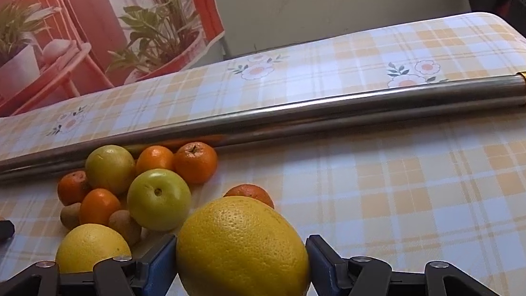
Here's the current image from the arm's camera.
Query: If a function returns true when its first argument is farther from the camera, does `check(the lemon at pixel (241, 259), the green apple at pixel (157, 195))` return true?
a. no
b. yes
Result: a. no
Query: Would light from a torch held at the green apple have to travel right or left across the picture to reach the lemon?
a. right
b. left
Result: a. right
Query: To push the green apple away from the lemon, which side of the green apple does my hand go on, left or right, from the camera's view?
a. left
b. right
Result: b. right
